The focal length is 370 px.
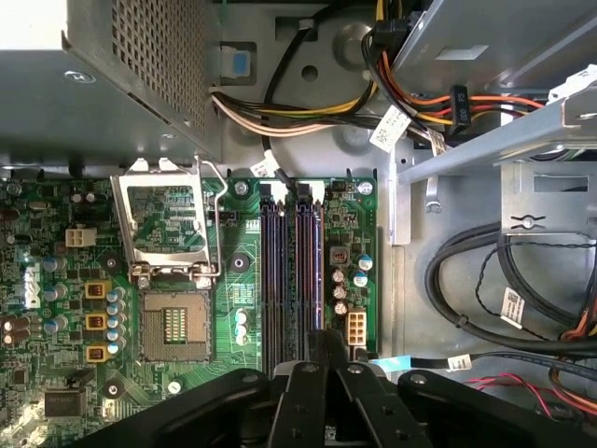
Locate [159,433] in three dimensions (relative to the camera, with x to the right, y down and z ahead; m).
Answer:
(-0.030, 0.045, 0.079)

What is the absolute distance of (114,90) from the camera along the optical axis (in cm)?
9.5

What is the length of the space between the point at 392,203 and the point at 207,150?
112 millimetres

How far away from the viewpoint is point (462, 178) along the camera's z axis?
0.755 ft

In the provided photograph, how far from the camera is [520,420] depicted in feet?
0.275

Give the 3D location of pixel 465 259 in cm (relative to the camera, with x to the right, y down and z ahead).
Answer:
(10.6, 2.0, 23.3)

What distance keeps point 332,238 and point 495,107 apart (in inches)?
4.52

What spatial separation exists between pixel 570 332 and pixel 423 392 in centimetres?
15.3

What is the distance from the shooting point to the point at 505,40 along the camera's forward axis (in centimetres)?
14.7

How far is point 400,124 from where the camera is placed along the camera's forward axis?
187 millimetres

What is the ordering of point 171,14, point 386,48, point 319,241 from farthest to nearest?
point 319,241 > point 386,48 > point 171,14

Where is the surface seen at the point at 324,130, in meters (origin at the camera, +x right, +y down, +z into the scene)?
(0.015, -0.060, 0.226)

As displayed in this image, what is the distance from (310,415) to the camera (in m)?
0.085

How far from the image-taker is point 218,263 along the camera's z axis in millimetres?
209

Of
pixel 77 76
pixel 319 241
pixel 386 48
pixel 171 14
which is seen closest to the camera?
pixel 77 76

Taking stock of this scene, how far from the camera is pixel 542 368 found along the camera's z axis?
0.736ft

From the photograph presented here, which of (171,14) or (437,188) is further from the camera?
(437,188)

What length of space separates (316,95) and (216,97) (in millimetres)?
62

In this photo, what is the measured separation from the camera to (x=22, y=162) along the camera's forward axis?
0.687ft

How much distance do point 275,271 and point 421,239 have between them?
0.310 ft

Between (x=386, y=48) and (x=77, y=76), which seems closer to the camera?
(x=77, y=76)

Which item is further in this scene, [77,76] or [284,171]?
[284,171]

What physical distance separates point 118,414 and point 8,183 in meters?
0.151
